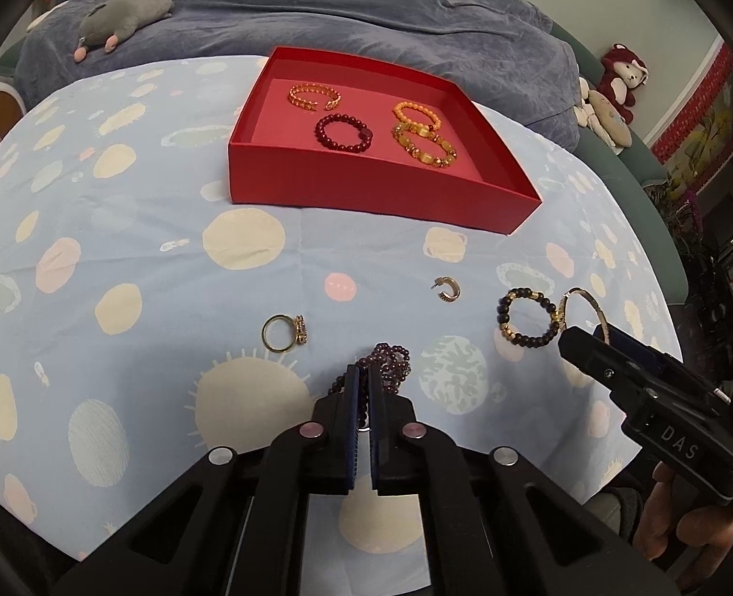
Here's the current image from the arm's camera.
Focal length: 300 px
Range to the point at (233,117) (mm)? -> 226
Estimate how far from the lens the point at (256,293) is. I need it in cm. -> 15.8
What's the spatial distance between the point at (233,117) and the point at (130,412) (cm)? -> 26.2
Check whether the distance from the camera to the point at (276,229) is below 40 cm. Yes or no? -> yes
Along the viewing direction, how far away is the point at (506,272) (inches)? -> 8.9
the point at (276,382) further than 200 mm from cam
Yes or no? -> no
